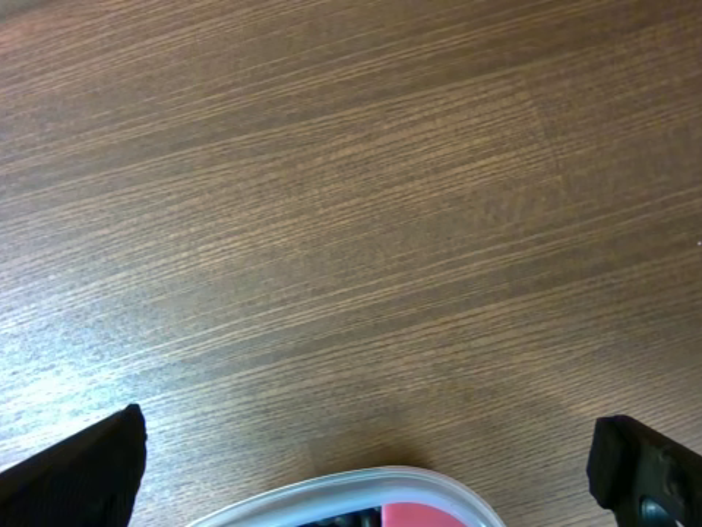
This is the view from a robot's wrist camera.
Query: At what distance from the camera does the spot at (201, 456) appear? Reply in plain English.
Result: Maybe 253 millimeters.
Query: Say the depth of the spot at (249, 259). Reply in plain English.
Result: Close to 259 millimeters.
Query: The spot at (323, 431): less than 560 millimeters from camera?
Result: Yes
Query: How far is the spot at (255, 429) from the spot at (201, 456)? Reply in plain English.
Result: About 32 millimeters apart.
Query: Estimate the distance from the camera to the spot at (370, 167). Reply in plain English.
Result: Estimated at 255 millimeters.
